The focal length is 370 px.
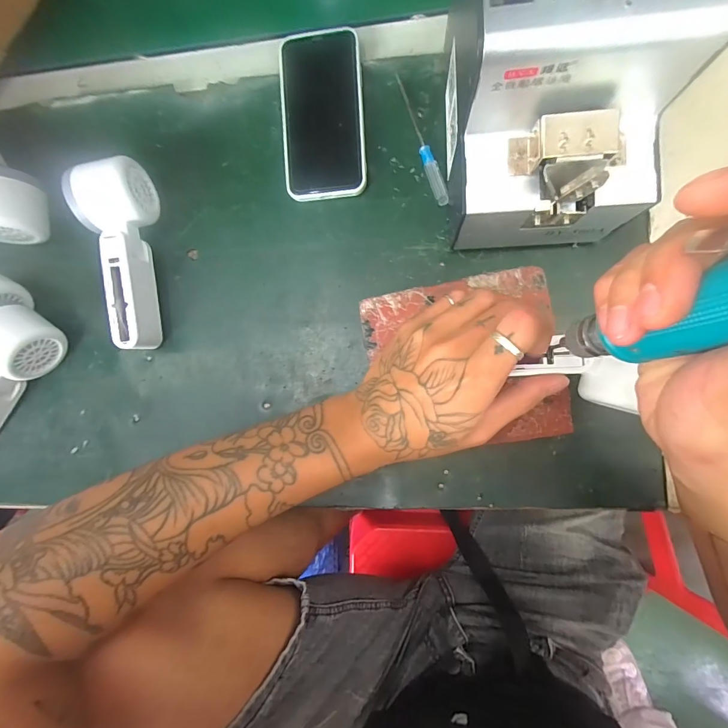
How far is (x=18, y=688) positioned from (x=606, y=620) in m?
0.521

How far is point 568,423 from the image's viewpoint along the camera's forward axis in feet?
0.910

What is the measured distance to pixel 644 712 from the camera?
0.854m

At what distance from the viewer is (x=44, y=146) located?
37.6 cm

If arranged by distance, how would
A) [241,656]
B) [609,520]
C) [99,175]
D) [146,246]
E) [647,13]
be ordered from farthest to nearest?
[609,520]
[146,246]
[99,175]
[241,656]
[647,13]

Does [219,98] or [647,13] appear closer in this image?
[647,13]

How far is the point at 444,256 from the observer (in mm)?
334

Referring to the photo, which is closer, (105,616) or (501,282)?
(105,616)

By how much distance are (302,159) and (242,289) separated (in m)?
0.131

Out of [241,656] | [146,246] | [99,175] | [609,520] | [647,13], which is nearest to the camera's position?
[647,13]

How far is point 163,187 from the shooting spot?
36.2cm

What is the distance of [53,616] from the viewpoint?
18.5 centimetres

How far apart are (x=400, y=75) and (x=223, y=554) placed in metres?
0.435

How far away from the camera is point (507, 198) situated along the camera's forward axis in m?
0.253

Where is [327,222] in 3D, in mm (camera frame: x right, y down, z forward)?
(-34, -131, 346)

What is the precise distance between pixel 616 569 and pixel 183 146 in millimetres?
662

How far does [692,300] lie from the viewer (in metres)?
0.133

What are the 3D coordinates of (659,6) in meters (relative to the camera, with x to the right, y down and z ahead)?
(0.143, -0.173, 0.180)

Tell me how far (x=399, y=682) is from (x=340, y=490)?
250 millimetres

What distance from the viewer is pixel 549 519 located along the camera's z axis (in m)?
0.470

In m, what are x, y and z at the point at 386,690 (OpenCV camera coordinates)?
(0.024, 0.345, 0.394)

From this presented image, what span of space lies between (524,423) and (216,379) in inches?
10.76

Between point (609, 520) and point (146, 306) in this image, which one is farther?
point (609, 520)
